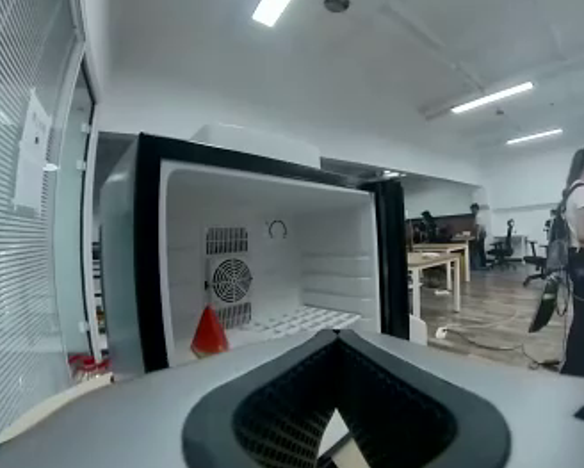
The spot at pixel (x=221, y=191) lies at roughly 0.35 metres from the camera.
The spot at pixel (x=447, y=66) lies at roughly 3.14 metres from the camera.
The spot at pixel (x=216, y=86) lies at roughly 2.85 metres from the camera.
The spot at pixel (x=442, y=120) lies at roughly 4.49 metres from the camera.
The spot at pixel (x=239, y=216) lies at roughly 0.53 metres from the camera.
